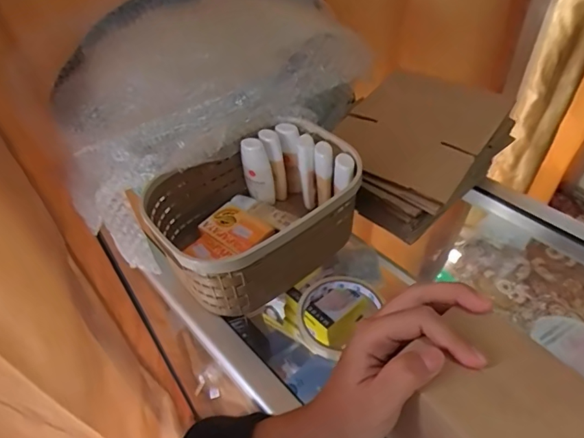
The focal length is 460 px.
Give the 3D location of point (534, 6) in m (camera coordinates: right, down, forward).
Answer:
(0.428, -0.377, 0.833)

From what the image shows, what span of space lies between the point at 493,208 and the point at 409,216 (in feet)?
4.540

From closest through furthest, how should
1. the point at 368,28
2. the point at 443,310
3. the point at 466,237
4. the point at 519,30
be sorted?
the point at 443,310 < the point at 368,28 < the point at 519,30 < the point at 466,237

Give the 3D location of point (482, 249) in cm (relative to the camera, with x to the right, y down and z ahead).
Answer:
(69.4, 11.1, 171.4)

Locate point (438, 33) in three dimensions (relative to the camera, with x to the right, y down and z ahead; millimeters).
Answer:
(260, -330, 828)

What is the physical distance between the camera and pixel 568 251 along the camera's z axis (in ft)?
5.464

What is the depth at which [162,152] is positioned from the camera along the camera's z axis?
483 mm

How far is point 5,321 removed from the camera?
60.4cm

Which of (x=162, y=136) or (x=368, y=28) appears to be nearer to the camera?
(x=162, y=136)

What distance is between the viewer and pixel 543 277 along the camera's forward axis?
1.658 meters

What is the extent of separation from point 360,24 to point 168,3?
1.040ft

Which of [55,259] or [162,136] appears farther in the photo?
[55,259]

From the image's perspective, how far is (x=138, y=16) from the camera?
610mm

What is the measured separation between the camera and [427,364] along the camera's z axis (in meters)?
0.287

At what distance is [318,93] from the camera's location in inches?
21.82

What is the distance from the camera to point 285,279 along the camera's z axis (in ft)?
1.526

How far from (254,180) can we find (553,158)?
134.6 cm

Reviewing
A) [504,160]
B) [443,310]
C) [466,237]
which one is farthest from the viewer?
[466,237]

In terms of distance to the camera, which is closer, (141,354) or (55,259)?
(55,259)

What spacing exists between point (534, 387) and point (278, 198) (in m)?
0.349

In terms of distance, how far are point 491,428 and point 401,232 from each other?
25.8 cm

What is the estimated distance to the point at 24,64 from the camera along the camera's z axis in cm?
64.9

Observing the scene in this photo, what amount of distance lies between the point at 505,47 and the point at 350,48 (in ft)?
1.330
